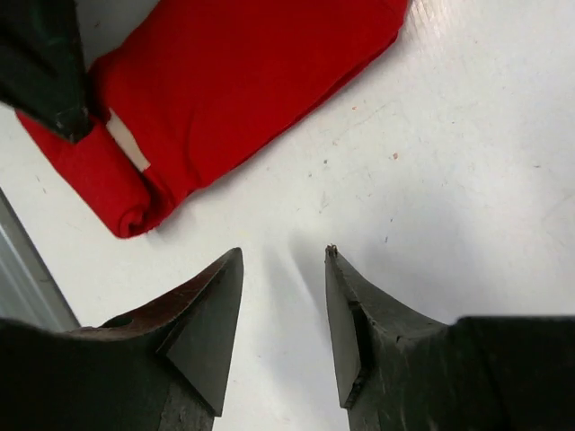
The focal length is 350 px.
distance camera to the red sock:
15.9 centimetres
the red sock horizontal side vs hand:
Left
